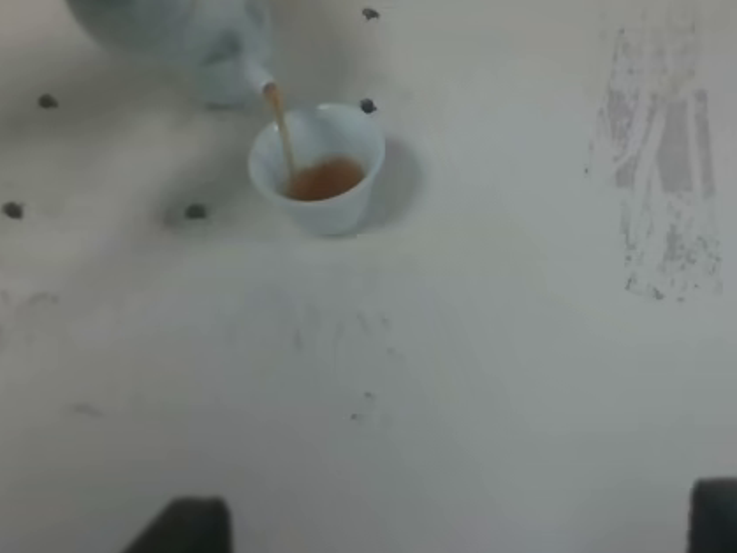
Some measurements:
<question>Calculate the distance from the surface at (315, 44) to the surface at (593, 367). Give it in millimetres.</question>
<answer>Somewhere around 237 millimetres.</answer>
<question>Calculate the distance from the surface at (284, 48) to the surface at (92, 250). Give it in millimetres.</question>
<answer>Somewhere around 151 millimetres.</answer>
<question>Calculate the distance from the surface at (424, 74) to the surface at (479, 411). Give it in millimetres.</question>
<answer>Somewhere around 195 millimetres.</answer>
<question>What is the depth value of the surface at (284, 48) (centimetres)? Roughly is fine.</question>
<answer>It's 56 centimetres away.</answer>
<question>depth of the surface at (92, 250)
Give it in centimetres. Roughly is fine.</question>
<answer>49 centimetres.</answer>
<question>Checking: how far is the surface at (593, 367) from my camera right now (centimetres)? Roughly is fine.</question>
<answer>42 centimetres or so.</answer>
